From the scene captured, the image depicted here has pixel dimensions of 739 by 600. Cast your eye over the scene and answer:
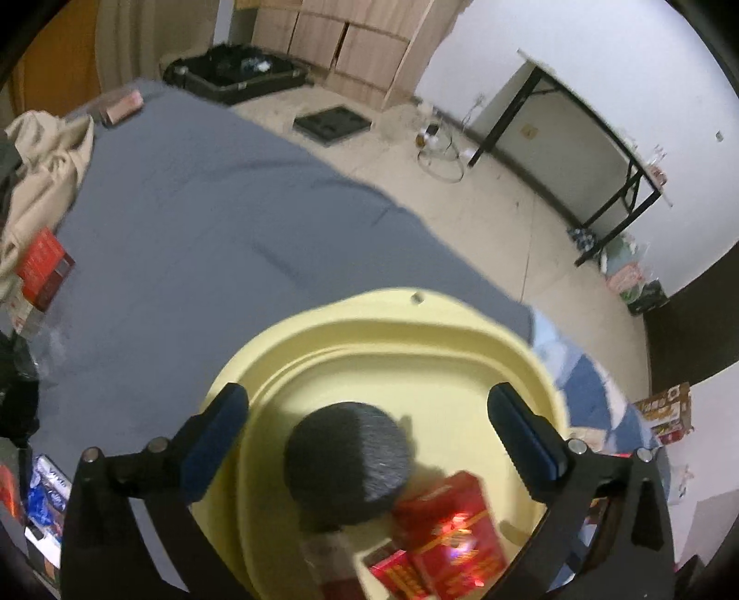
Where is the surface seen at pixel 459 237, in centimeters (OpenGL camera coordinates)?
(33.9, 23.5, -98.9)

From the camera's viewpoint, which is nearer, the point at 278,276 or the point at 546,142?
the point at 278,276

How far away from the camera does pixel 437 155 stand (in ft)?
4.019

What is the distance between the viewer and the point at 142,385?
0.431 ft

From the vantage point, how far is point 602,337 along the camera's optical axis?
1091 millimetres

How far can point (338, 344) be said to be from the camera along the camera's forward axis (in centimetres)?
16.8

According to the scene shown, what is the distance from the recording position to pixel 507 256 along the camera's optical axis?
1.043 metres

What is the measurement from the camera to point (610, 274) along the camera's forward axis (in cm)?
132.9

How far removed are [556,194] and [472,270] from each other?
5.691 feet

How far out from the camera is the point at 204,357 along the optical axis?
0.154 meters

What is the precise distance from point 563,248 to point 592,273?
299 mm

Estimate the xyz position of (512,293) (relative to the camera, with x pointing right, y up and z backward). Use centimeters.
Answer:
(53.7, 3.2, -95.7)

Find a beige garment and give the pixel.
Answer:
(42, 171)

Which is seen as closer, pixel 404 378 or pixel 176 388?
pixel 176 388

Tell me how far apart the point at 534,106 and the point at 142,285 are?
184.5cm

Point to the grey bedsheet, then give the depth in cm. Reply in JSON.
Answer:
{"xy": [185, 222], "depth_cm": 18.7}

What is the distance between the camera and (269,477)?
134mm

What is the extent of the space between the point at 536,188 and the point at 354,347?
1.813 meters

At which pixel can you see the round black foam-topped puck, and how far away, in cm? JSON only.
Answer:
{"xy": [347, 462], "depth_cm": 11.7}

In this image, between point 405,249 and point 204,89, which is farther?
point 204,89
